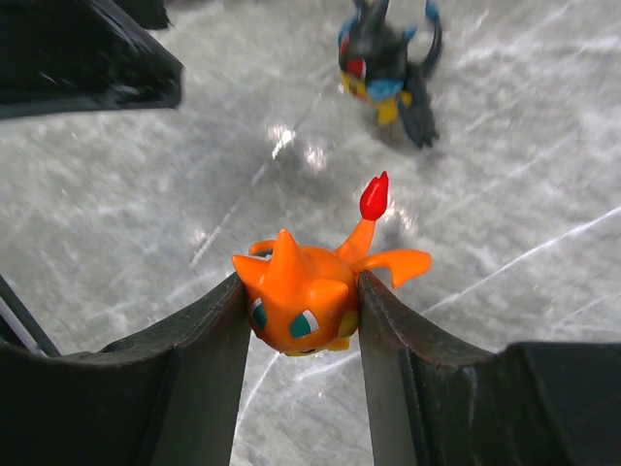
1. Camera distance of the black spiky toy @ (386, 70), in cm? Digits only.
17.4
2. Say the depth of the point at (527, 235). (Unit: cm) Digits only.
19.3
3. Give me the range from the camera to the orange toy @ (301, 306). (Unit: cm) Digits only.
11.6
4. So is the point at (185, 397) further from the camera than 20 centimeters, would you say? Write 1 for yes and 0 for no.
0
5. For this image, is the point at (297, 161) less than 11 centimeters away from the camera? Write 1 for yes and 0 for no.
0
